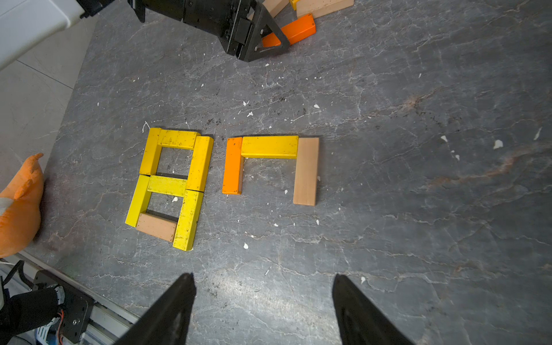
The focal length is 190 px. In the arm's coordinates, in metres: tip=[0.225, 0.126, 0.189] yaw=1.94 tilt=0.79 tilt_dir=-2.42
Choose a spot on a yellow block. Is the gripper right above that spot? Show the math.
Yellow block: pixel (279, 146)
Going straight down, the gripper lands at: (311, 249)
Offset right in the picture ≈ -0.038 m
Offset up in the picture ≈ 0.136 m
Picture right, in the arm's axes = (cos(yaw), sin(yaw)) = (cos(1.94), sin(1.94)) = (-0.361, 0.933)
Picture up, in the arm's axes = (-sin(yaw), cos(yaw)) = (-0.933, -0.361)
Move = offset right * picture right + offset up * picture up = -0.038 * (-0.361, 0.933) + 0.136 * (-0.933, -0.361) = (-0.113, -0.085) m
Target = tip + move = (0.225, 0.126) + (-0.113, -0.085) = (0.112, 0.041) m
Length of the move = sqrt((-0.113)^2 + (-0.085)^2) = 0.141 m
Lined up (within 0.02 m)? 0.141 >= 0.02, so no
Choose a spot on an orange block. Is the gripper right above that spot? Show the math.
Orange block: pixel (234, 159)
Going straight down, the gripper lands at: (311, 249)
Offset right in the picture ≈ -0.113 m
Offset up in the picture ≈ 0.124 m
Picture right, in the arm's axes = (cos(yaw), sin(yaw)) = (cos(1.94), sin(1.94)) = (-0.361, 0.933)
Picture up, in the arm's axes = (-sin(yaw), cos(yaw)) = (-0.933, -0.361)
Move = offset right * picture right + offset up * picture up = -0.113 * (-0.361, 0.933) + 0.124 * (-0.933, -0.361) = (-0.075, -0.150) m
Target = tip + move = (0.225, 0.126) + (-0.075, -0.150) = (0.150, -0.024) m
Length of the move = sqrt((-0.075)^2 + (-0.150)^2) = 0.168 m
Lined up (within 0.02 m)? 0.168 >= 0.02, so no
